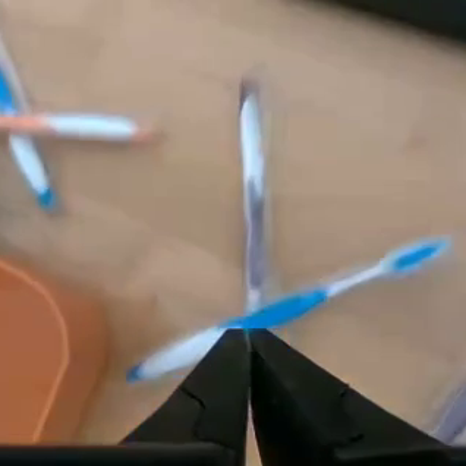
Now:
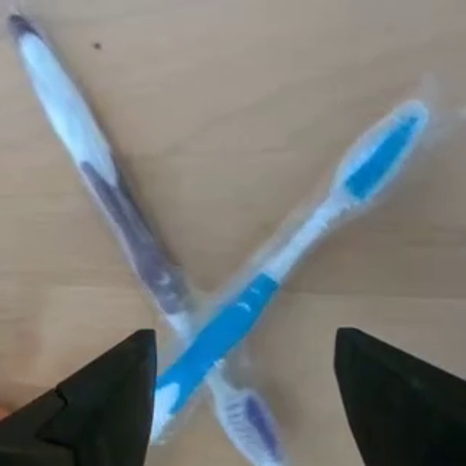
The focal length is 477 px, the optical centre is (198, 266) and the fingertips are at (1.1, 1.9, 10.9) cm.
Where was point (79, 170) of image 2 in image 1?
[244, 183]
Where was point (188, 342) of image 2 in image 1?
[256, 308]
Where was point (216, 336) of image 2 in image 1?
[276, 312]
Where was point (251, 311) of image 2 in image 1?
[303, 307]
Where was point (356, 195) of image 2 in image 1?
[399, 267]
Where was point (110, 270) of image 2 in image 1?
[224, 247]
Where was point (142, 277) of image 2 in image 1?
[250, 259]
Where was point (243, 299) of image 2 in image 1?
[302, 298]
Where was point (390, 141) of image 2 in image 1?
[423, 250]
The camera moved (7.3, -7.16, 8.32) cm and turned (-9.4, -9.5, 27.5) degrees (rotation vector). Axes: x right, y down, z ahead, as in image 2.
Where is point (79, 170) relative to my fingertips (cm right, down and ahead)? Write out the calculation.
Same point in image 1: (244, 183)
Lens distortion: small
Corrected for the turn = (244, 183) rotated by (9.4, 9.5, -27.5) degrees = (260, 67)
Disparity in x = 260 - 79 = 181 px
Pixels from centre = 260 - 198 = 62 px
Depth = (focal length * move right - pixels from centre * move ahead) / disparity = (477 * 7.3 - 62 * 8.32) / 181 = (3482.1 - 515.84) / 181 = 2966.26 / 181 = 16.4 cm
Right of the camera = (x - centre x) * depth / focal length = (79 - 198) * 16.4 / 477 = -4.1 cm
Down from the camera = (y - centre y) * depth / focal length = (170 - 266) * 16.4 / 477 = -3.3 cm
Offset = (right, down, depth) - fingertips = (-4.1, -3.3, 16.4) - (1.1, 1.9, 10.9) = (-5.2, -5.2, 5.5) cm
If I closed now, would that point be between the fingertips? no
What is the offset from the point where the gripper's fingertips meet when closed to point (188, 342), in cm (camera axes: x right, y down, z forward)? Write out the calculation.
Same point in image 1: (256, 308)
Lens distortion: small
Corrected for the turn = (256, 308) rotated by (9.4, 9.5, -27.5) degrees = (331, 180)
Disparity in y = 180 - 342 = -162 px
Pixels from centre = 180 - 266 = -86 px
Depth = (focal length * move down - pixels from centre * move ahead) / disparity = (477 * (-7.16) - (-86) * 8.32) / (-162) = (-3415.32 - (-715.52)) / (-162) = -2699.8 / (-162) = 16.7 cm
Right of the camera = (x - centre x) * depth / focal length = (188 - 198) * 16.7 / 477 = -0.4 cm
Down from the camera = (y - centre y) * depth / focal length = (342 - 266) * 16.7 / 477 = 2.7 cm
Offset = (right, down, depth) - fingertips = (-0.4, 2.7, 16.7) - (1.1, 1.9, 10.9) = (-1.5, 0.8, 5.8) cm
If I closed now, would that point be between the fingertips? no
